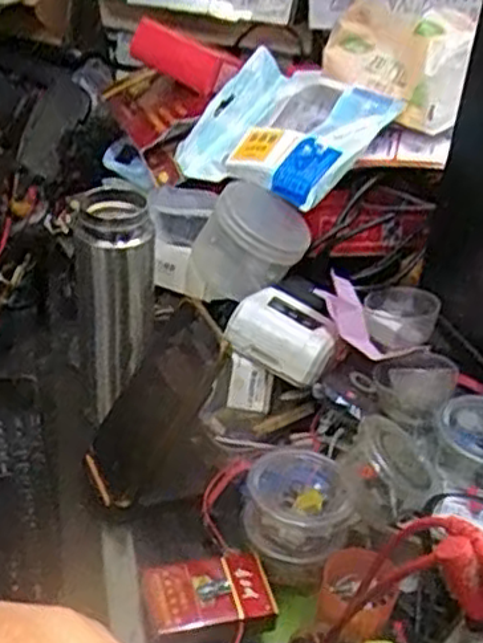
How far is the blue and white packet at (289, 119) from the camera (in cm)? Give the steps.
Endpoints: (175, 158), (403, 104)
Physical size ~ 20.5 cm
Size in the image = sqrt((403 - 175)**2 + (158 - 104)**2) = 234 px
Focal length ~ 830 px
Depth = focal length * physical size / size in the image = 830 * 20.5 / 234 = 72.7 cm
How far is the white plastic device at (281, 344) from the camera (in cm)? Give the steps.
Endpoints: (236, 307), (330, 363)
Physical size ~ 8.6 cm
Size in the image = sqrt((330 - 236)**2 + (363 - 307)**2) = 109 px
Depth = focal length * physical size / size in the image = 830 * 8.6 / 109 = 65.5 cm
